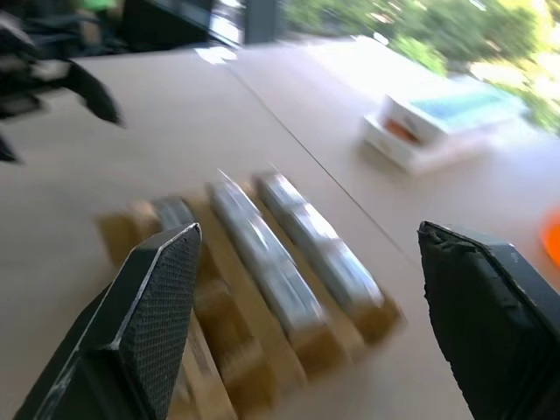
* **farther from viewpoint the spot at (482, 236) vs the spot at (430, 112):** the spot at (430, 112)
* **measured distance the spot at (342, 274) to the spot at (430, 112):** 269 millimetres
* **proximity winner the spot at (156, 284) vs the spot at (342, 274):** the spot at (156, 284)
